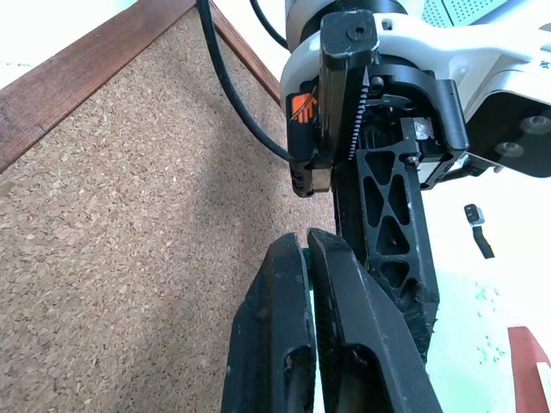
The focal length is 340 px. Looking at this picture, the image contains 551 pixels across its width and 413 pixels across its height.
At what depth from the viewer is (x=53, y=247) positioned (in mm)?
109

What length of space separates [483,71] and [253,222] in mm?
123

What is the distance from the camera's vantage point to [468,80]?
0.131m

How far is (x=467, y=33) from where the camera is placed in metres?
0.126

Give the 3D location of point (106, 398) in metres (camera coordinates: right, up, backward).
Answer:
(-0.052, -0.061, -0.107)

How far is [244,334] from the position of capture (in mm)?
65

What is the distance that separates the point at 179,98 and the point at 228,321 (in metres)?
0.112

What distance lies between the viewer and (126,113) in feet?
0.478

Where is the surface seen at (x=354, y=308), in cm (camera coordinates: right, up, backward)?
(1.6, -1.9, -6.5)

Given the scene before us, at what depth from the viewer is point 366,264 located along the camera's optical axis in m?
0.100

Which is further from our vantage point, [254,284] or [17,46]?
[17,46]

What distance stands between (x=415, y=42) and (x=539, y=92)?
4.5 cm

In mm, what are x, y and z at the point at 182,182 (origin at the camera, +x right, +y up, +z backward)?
(-41, 11, -157)

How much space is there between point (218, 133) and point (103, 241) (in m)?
0.090

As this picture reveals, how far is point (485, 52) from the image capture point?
0.408ft

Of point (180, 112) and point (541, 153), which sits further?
point (180, 112)

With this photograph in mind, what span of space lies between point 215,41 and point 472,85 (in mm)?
141

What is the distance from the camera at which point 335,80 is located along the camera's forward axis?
92mm

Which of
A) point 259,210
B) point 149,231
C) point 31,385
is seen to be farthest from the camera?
point 259,210

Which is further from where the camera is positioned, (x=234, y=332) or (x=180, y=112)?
(x=180, y=112)

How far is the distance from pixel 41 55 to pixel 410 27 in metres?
0.140

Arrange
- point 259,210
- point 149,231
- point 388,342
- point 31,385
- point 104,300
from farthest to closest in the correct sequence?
point 259,210
point 149,231
point 104,300
point 31,385
point 388,342

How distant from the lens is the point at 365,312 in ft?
0.210
